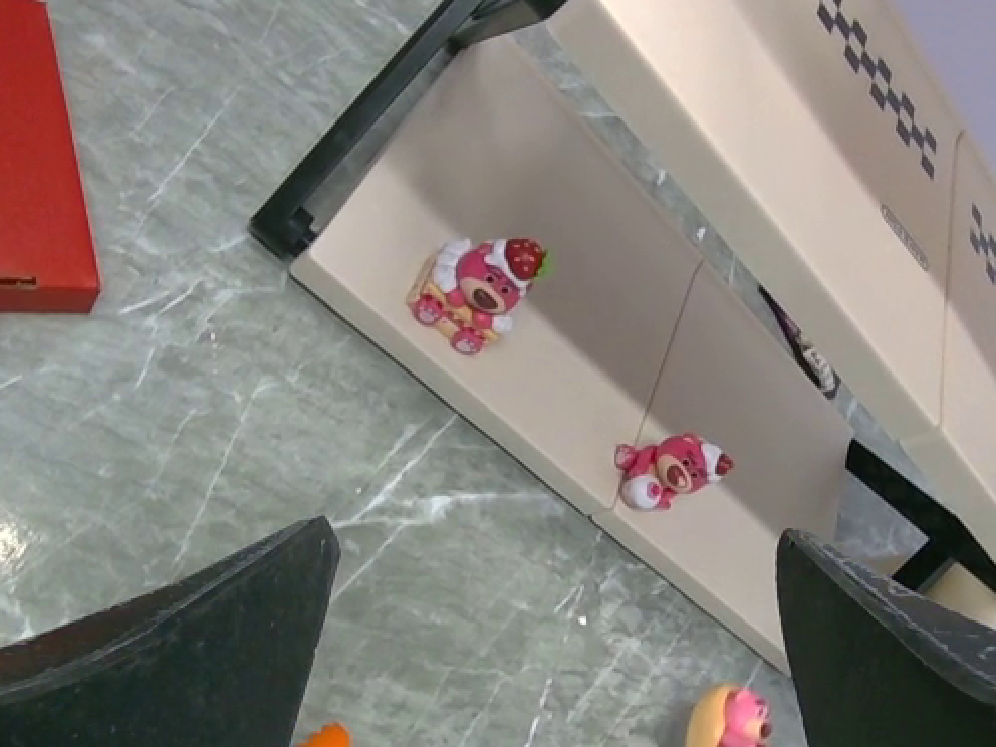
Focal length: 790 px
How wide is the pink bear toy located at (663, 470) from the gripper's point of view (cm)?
3.4 cm
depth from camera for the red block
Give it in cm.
30.3 cm
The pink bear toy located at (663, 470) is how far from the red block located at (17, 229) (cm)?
33.6 cm
